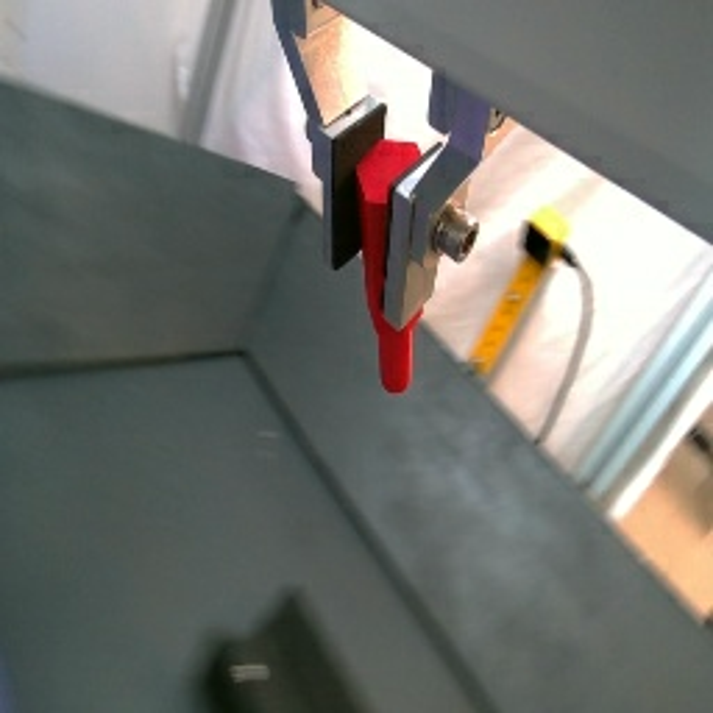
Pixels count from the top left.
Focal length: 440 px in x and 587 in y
point x=176, y=622 distance to camera	33.4cm
closer: point x=630, y=327 or point x=483, y=608	point x=483, y=608
front-most of point x=179, y=594, point x=511, y=472	point x=179, y=594
camera range to point x=26, y=583	30.0cm
point x=575, y=240 distance to camera	57.9cm
d(point x=630, y=327, point x=511, y=472)	21.5cm
est. distance point x=179, y=594 to point x=575, y=240	56.0cm
